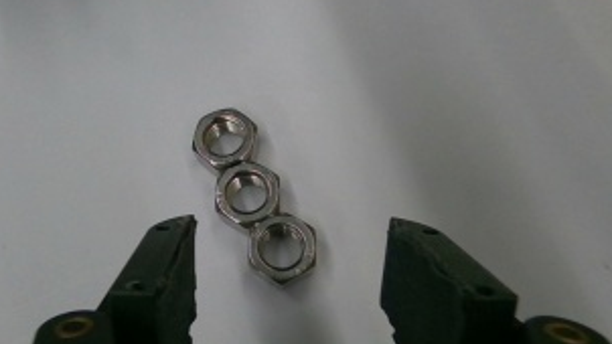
I'm about to grab the steel hex nut @ (246, 175). How wide is it? Use centimeters. A rough figure will do.
=> 2 centimetres
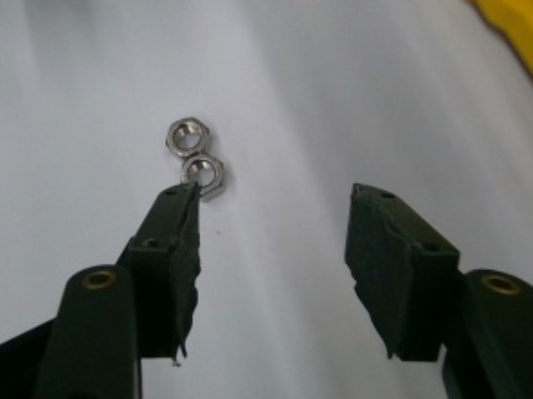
I'm about to grab the nut @ (189, 132). How wide is it? Use centimeters. A rough figure will do.
=> 2 centimetres
